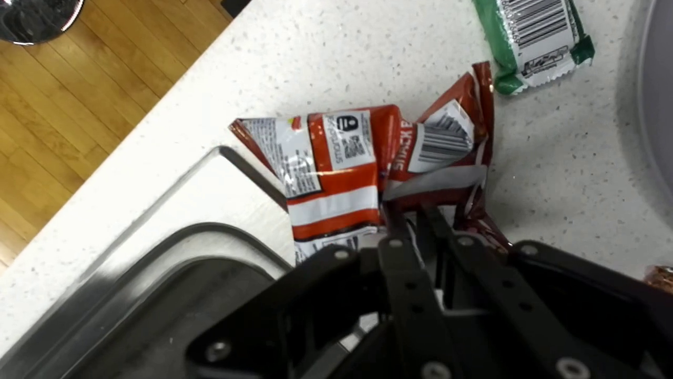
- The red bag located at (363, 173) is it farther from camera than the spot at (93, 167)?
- No.
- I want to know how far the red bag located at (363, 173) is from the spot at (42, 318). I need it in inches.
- Looks like 10.2 inches.
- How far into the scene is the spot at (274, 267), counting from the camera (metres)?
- It's about 0.257 metres away.
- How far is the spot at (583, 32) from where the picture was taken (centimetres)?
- About 19.8 centimetres from the camera.
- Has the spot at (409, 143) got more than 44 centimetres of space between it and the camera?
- No.
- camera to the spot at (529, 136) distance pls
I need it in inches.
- 9.1 inches.
